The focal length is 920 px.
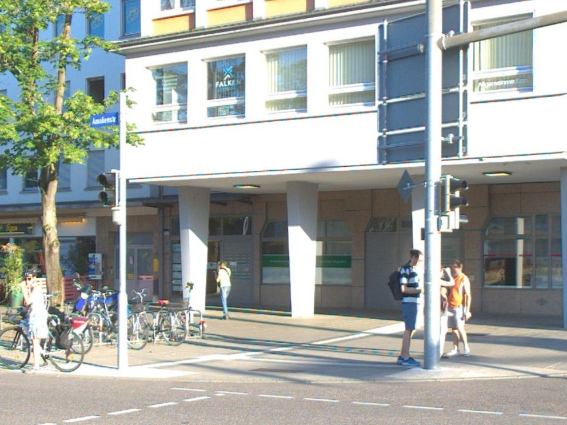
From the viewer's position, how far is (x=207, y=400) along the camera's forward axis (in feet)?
37.7

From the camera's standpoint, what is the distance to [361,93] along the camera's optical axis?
83.0 ft

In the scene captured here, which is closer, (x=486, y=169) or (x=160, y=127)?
(x=486, y=169)

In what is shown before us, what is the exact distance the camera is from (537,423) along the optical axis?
967cm

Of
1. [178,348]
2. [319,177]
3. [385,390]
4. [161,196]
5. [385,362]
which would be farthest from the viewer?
[161,196]

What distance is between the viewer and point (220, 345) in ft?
67.1

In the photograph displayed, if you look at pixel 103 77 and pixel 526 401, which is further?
pixel 103 77

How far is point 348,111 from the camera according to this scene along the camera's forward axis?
24.9 metres

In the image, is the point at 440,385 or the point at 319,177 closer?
the point at 440,385

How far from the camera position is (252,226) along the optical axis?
34407mm

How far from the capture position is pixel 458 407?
35.4 feet

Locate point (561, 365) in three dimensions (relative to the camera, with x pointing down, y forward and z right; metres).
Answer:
(2.57, 16.27, 4.91)

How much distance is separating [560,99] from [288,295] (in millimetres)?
14338

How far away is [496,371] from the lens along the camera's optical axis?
15.2 meters

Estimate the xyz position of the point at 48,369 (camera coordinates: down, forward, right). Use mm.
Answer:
(2464, 15037, -3871)

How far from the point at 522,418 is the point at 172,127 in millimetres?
19554

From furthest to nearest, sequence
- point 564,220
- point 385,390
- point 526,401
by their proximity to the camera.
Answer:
point 564,220 → point 385,390 → point 526,401

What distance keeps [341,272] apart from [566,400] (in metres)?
21.1

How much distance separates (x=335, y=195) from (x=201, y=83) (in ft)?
24.0

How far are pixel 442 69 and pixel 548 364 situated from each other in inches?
207

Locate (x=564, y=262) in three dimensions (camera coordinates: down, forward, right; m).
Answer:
(1.25, 24.16, 7.32)

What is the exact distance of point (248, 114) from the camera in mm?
26564

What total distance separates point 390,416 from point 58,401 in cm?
414
